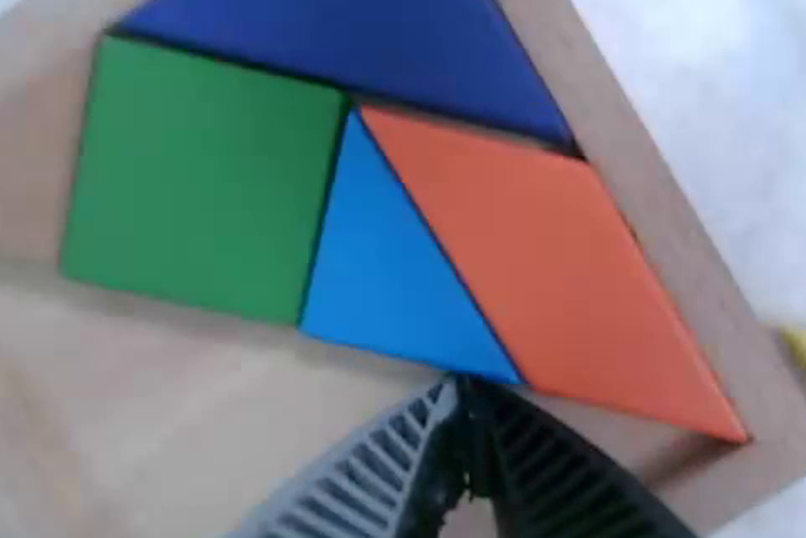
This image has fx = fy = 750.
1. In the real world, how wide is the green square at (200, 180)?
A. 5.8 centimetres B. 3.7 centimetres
B.
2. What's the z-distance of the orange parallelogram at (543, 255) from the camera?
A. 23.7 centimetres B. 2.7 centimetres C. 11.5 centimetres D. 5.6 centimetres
C.
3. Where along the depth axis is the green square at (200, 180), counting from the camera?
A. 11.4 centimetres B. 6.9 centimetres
A.
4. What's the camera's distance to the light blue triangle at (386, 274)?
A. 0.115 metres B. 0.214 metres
A.
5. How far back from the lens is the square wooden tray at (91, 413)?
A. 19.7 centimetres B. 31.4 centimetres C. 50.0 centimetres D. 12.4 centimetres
D.
